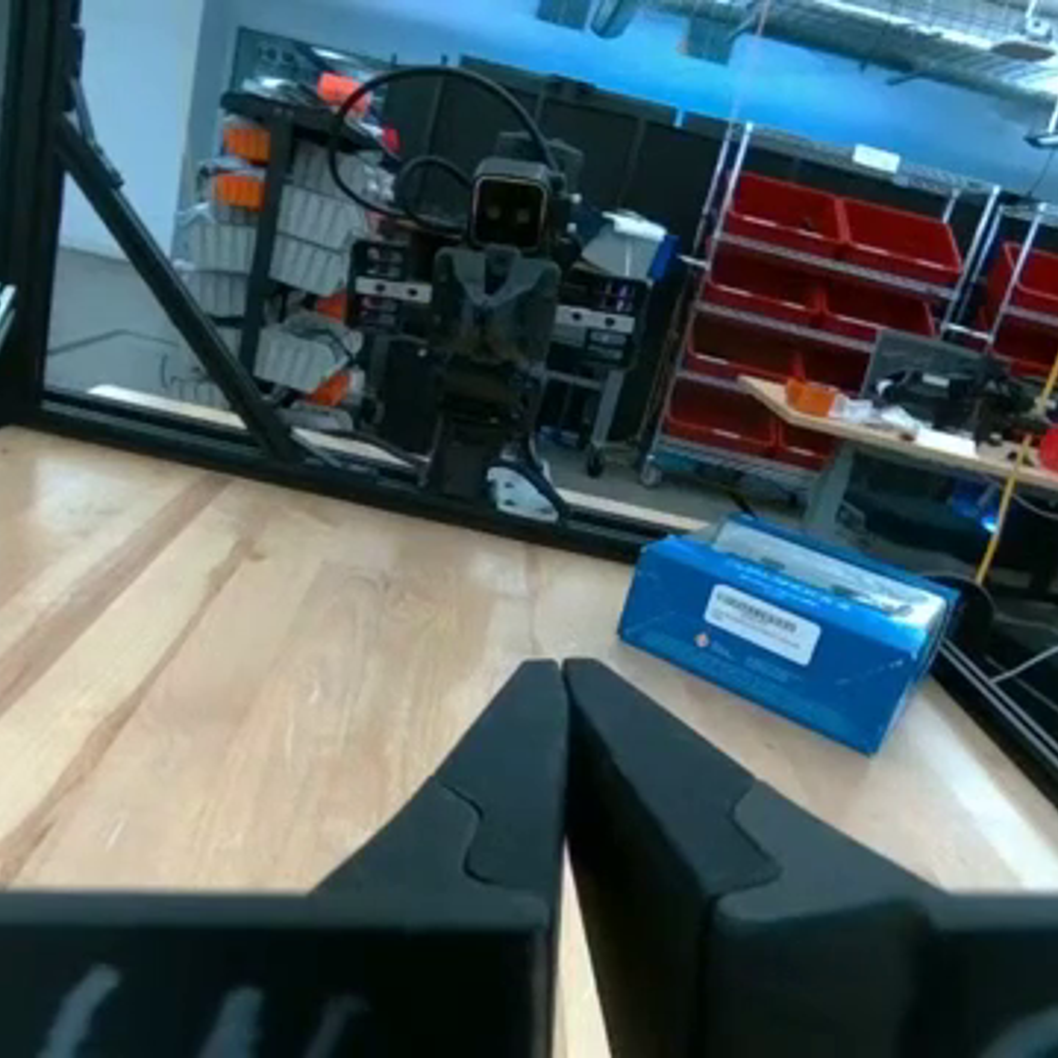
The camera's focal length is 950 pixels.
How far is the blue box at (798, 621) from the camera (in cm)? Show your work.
True size ~ 16.7 cm
Edge pixels: (643, 551), (919, 676)
Size in pixels = sqrt((919 - 643)**2 + (676 - 551)**2) = 303 px
Depth = focal length * true size / size in pixels = 950 * 16.7 / 303 = 52.4 cm
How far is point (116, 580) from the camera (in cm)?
52.3
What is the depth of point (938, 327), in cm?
369.8
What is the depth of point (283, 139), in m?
2.387
